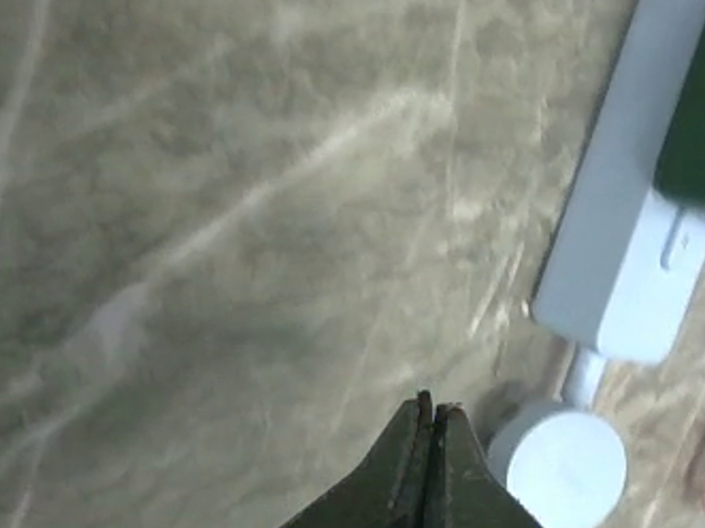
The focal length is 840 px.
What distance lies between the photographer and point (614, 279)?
21.8 cm

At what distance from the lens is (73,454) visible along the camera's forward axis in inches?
6.46

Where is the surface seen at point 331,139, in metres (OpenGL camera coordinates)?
(-0.004, 0.026, -0.181)

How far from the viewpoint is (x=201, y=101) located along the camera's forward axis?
6.32 inches

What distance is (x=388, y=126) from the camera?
19.0 centimetres

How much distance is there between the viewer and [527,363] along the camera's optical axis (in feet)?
0.812

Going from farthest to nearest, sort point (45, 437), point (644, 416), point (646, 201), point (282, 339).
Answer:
point (644, 416), point (646, 201), point (282, 339), point (45, 437)

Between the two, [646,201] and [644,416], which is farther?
[644,416]

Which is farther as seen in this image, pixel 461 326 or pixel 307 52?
pixel 461 326

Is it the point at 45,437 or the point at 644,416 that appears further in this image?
the point at 644,416

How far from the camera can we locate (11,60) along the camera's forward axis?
0.140 m

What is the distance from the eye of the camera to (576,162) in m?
0.236

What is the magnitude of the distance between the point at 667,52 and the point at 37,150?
0.520ft

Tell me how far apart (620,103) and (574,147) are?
0.058ft

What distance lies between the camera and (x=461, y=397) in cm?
23.2

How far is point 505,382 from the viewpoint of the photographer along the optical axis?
0.243 m

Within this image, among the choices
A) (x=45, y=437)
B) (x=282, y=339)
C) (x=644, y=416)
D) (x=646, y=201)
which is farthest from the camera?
(x=644, y=416)

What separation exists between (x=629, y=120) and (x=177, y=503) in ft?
0.496

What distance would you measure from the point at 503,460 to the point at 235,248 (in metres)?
0.092

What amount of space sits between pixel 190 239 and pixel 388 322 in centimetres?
5.9

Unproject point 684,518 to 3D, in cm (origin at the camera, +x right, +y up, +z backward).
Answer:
(15.2, -11.7, -35.9)

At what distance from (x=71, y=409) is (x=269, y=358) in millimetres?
43

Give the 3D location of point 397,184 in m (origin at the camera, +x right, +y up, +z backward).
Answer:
(0.011, 0.018, -0.196)
